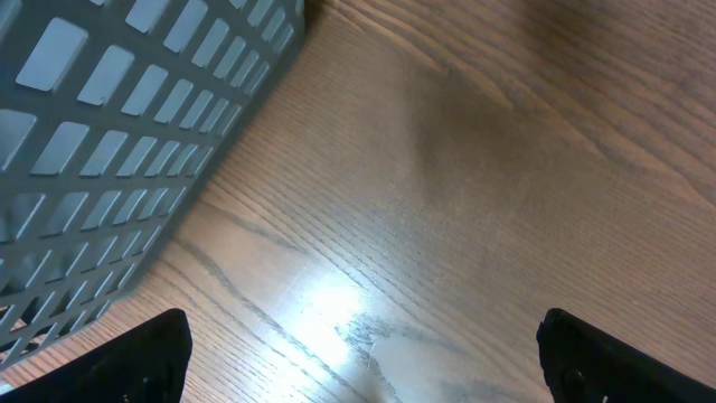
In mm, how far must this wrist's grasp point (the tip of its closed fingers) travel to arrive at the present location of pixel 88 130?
147

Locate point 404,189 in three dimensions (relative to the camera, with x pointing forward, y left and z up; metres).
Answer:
(0.296, -0.036, 0.011)

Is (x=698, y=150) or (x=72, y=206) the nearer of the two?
(x=72, y=206)

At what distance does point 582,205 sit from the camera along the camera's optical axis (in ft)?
0.90

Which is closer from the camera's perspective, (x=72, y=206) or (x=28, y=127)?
(x=28, y=127)

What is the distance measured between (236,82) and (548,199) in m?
0.24

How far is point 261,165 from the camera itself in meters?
0.32

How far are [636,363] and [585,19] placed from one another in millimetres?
296

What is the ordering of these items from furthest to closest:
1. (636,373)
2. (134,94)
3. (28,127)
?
(134,94), (28,127), (636,373)

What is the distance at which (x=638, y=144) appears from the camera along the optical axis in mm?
269

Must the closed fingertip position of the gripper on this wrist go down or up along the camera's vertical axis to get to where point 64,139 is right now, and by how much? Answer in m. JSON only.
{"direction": "up", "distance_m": 0.060}

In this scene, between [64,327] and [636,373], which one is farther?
[64,327]

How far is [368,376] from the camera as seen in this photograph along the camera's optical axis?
29.9cm

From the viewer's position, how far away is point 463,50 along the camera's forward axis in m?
0.29

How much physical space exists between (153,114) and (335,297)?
19.1cm

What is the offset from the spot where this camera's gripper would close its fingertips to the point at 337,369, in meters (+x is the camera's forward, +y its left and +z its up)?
(0.208, 0.019, -0.106)

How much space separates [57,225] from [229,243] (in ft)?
0.49

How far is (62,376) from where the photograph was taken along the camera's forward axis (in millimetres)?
64

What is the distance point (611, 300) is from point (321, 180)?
243 millimetres

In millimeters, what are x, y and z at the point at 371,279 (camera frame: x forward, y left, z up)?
(299, -9, -63)

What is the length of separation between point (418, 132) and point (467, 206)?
7.1 centimetres

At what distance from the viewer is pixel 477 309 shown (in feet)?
0.94

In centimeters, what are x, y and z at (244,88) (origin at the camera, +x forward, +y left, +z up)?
(26.1, 8.4, 8.2)

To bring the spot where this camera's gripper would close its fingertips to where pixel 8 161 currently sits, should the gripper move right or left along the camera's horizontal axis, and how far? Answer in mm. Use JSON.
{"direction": "left", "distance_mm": 128}

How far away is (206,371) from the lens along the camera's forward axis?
1.056ft

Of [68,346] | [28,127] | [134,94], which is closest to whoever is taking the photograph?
[28,127]

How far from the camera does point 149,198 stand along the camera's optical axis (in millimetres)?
243
